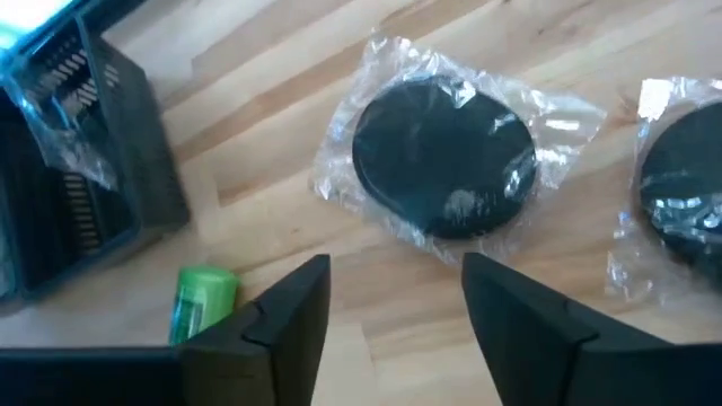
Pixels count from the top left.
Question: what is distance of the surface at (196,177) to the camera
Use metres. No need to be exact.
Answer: 0.26

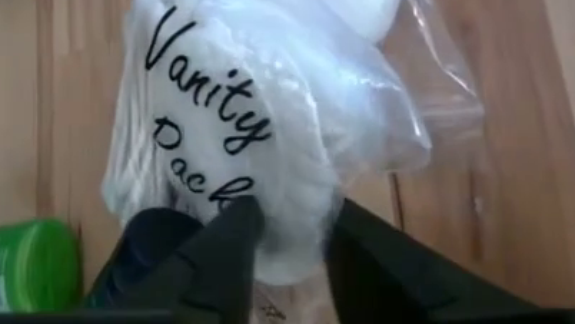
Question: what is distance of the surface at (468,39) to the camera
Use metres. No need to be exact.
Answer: 0.12

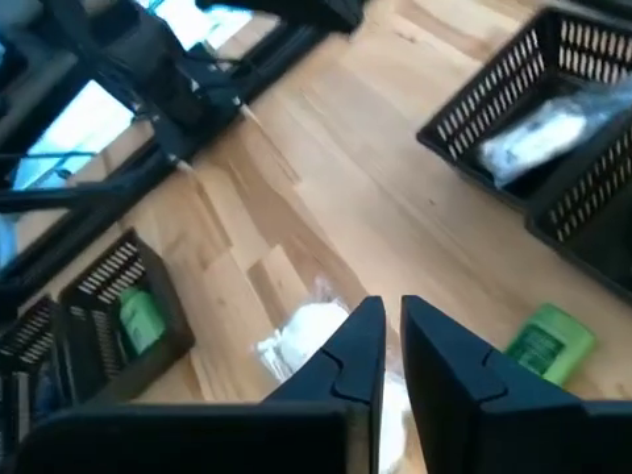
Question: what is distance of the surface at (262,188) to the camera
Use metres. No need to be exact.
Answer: 0.48

